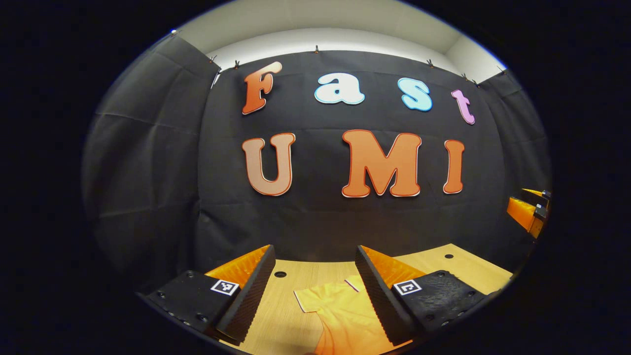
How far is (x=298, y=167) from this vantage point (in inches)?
27.16

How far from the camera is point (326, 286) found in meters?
0.48

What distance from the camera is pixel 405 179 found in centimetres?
61.7

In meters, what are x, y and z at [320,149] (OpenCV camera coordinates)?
(0.021, -0.158, 0.676)

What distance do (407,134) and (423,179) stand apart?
0.25 metres

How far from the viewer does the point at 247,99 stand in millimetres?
678

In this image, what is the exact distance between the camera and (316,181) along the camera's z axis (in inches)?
27.09

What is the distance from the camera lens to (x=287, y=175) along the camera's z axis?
0.69 metres

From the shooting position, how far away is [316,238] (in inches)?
27.91

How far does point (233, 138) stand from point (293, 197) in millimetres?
453

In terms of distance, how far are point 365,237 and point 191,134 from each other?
3.484ft

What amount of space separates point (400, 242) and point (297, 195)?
58.3cm

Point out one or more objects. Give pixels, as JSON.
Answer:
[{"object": "tabletop", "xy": [445, 265]}, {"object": "shirt", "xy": [340, 315]}]

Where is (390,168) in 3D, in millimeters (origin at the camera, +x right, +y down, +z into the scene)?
(324, -62, 628)

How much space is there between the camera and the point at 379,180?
642mm
